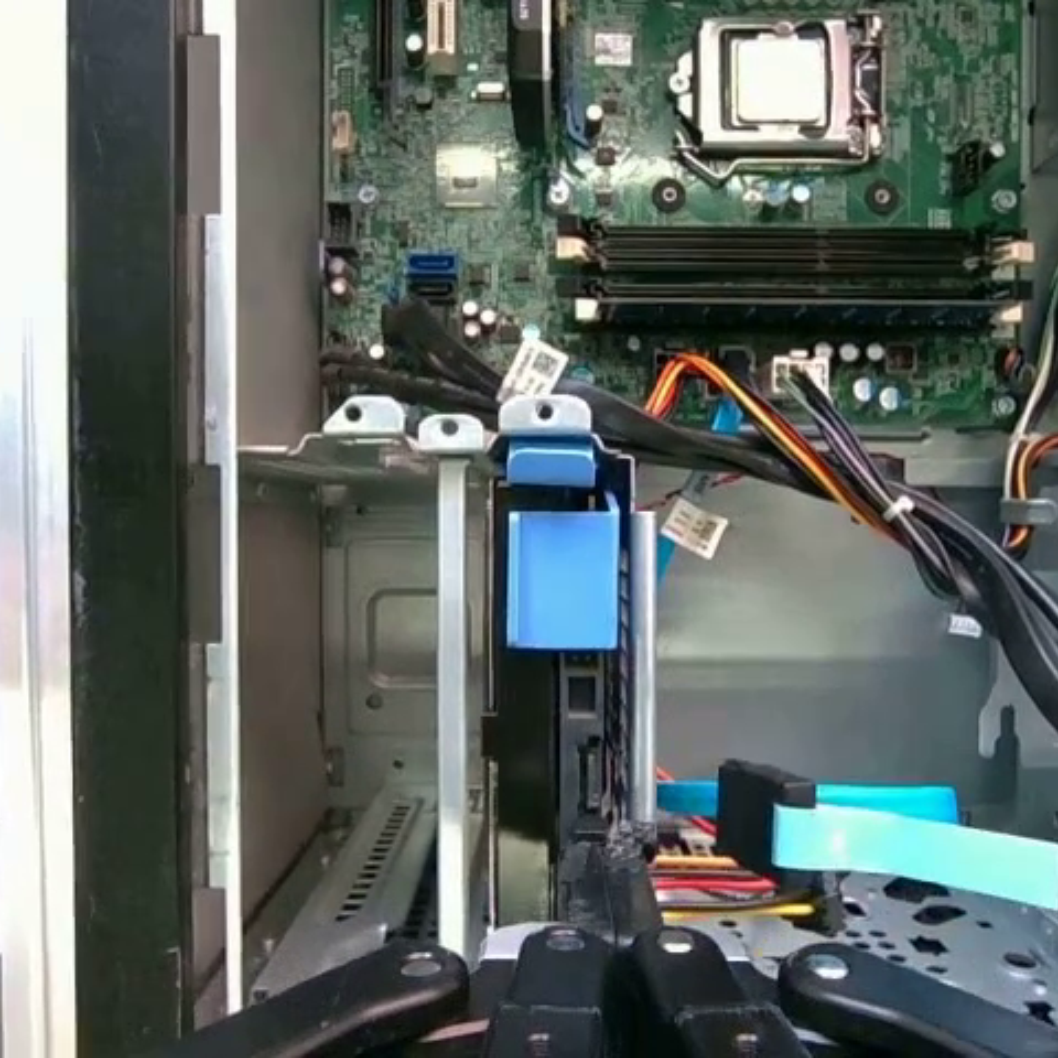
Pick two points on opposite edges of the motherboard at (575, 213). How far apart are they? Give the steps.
Physical size ≈ 24.4 cm
Edge pixels: (327, 213), (1021, 213)
Apparent size = 1021 − 327 = 694 px
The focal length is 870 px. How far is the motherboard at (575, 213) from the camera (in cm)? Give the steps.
Depth = focal length × physical size ÷ apparent size = 870 × 24.4 ÷ 694 = 30.6 cm
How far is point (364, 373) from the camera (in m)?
0.26
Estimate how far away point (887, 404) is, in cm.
30.1
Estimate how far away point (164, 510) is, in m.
0.15
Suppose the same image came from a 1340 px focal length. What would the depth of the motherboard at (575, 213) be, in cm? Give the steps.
Depth = focal length × physical size ÷ apparent size = 1340 × 24.4 ÷ 694 = 47.1 cm
